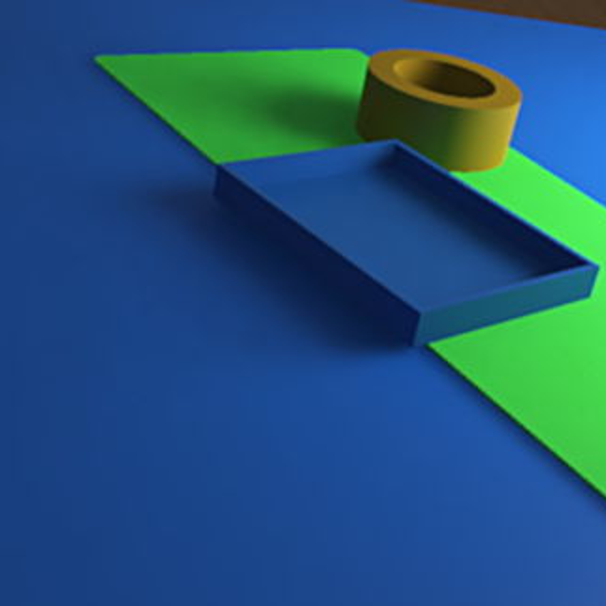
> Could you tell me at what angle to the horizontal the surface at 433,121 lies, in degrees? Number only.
90
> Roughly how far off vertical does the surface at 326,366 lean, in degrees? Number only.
90
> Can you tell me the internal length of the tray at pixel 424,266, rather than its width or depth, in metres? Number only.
0.178
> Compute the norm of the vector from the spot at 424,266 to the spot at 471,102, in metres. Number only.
0.184
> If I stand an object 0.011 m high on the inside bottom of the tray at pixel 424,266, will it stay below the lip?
yes
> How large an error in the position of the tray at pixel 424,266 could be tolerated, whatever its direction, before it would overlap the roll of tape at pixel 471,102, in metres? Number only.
0.020
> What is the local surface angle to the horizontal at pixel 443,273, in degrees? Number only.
0
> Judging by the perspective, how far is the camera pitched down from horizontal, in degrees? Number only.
29
